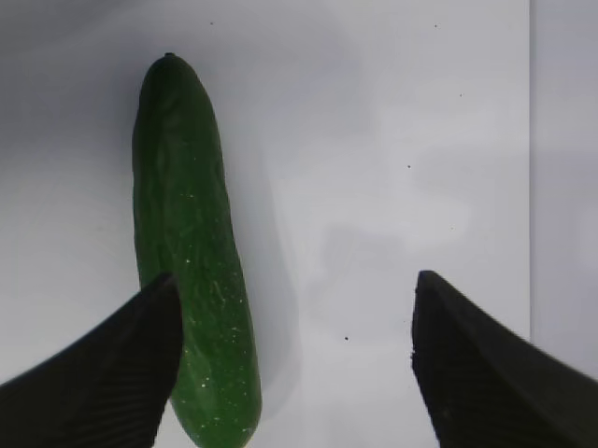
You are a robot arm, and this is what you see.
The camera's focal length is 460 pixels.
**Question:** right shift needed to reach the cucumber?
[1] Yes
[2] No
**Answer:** 2

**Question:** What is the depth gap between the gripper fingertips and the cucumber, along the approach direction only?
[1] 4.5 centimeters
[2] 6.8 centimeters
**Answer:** 1

